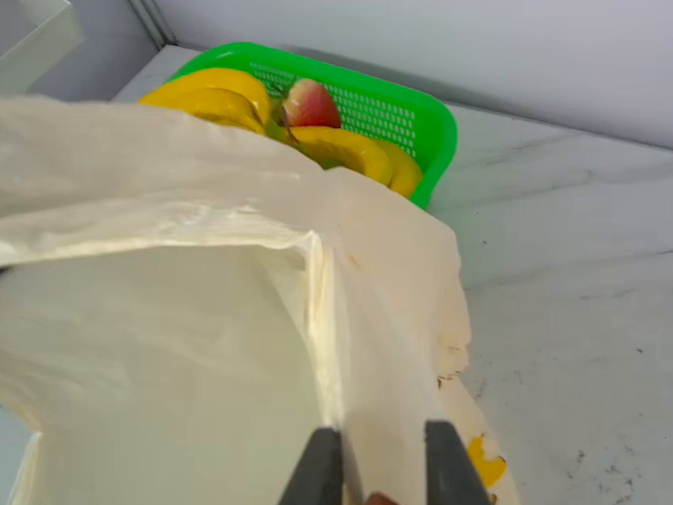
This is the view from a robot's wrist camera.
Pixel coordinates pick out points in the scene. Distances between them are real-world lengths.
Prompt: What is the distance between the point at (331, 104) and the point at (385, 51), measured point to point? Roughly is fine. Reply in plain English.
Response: They're about 131 millimeters apart.

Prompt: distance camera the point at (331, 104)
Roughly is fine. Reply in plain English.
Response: Looks like 529 millimeters.

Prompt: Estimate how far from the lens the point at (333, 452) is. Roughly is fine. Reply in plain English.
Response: Estimated at 92 millimeters.

